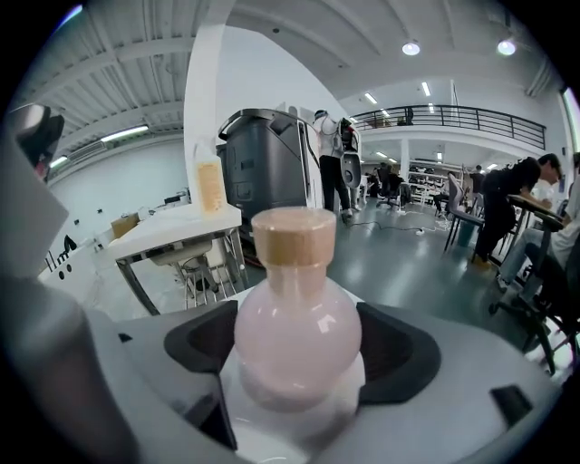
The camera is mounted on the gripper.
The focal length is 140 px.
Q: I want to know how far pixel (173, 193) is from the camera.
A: Close to 310.0 cm.
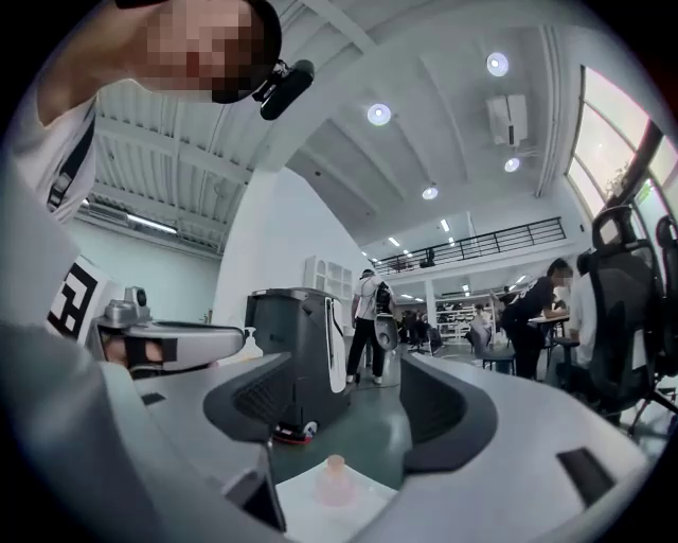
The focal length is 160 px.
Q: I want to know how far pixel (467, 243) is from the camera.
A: Close to 516.0 cm.
